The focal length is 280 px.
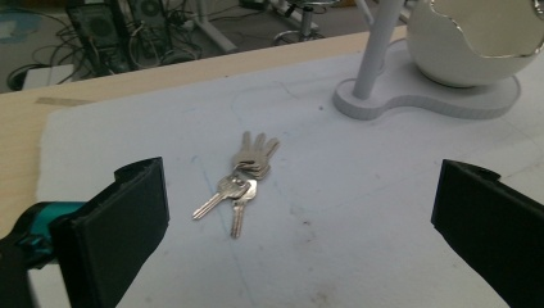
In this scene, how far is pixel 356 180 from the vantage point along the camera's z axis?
25.0cm

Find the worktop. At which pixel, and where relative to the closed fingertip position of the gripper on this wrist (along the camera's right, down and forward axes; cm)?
(334,244), offset (3.7, 6.1, 9.6)

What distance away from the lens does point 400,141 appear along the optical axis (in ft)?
0.94

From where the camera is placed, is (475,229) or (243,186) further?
(243,186)

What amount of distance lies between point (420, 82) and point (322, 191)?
203 millimetres

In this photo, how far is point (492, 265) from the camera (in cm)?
7.2

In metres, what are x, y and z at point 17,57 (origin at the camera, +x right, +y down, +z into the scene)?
(-1.394, -0.530, 1.514)

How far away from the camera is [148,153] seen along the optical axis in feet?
0.84

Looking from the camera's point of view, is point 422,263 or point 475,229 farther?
point 422,263

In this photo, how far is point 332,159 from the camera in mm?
265

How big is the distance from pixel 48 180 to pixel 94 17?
1.23 metres

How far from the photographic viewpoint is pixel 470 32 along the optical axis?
0.34 m

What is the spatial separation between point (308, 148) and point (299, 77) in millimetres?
121

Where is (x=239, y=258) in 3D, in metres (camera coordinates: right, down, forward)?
(-0.023, 0.074, 0.198)

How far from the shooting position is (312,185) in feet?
0.80

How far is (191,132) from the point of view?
0.28 m

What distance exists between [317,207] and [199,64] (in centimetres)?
27.4

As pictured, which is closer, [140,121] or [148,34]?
[140,121]
